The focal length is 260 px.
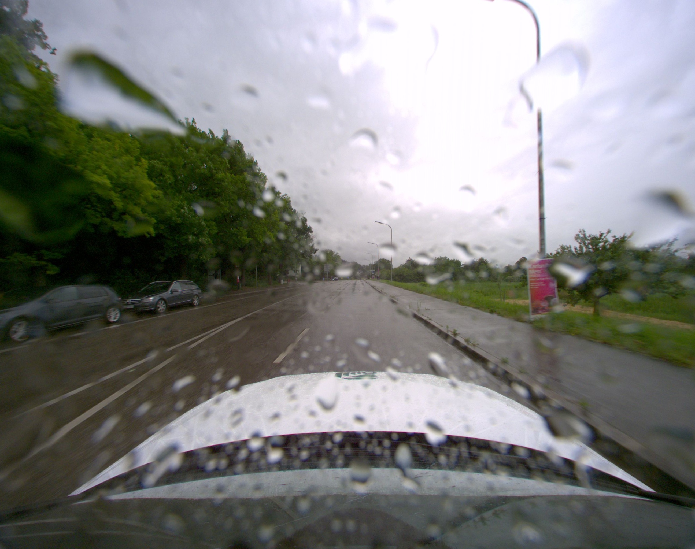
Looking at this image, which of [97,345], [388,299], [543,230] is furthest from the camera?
[388,299]

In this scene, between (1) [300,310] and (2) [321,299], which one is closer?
(1) [300,310]

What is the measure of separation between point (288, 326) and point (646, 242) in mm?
23026

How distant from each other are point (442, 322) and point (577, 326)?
9.90 feet

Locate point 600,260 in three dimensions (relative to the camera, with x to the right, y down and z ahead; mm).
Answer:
(17068, -844, 17911)

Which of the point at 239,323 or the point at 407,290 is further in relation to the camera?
the point at 407,290

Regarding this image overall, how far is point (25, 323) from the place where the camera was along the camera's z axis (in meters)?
6.63

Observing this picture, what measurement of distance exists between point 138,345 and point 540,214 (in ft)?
33.7

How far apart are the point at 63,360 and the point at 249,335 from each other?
3331 mm

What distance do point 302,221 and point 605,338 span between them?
5359 cm

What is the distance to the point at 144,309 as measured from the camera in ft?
36.2

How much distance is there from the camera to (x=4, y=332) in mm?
6204

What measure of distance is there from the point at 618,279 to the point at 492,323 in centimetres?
1639

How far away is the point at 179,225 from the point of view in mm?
15884

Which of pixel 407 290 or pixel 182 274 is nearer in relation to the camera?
pixel 407 290

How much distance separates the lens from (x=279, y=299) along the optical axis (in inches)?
668

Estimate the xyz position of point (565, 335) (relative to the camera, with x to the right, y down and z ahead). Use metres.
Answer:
(4.52, 1.31, 5.52)

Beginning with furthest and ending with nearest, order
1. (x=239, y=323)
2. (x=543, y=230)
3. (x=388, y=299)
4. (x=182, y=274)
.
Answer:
(x=182, y=274), (x=388, y=299), (x=239, y=323), (x=543, y=230)

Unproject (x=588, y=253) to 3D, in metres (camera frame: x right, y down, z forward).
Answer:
(16.27, -1.35, 17.93)

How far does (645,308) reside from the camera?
1018 inches

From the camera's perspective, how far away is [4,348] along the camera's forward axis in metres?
6.21

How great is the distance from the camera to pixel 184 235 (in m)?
15.8

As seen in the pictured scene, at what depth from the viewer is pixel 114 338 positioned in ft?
21.7
